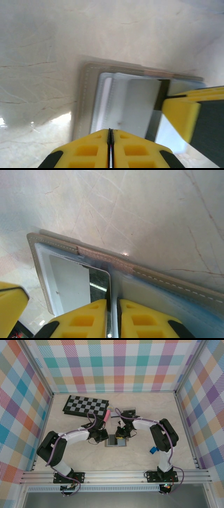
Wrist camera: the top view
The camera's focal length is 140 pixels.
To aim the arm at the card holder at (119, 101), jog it 0.007 metres to the right and 0.005 metres up.
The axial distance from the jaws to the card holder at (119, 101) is 0.035 metres.
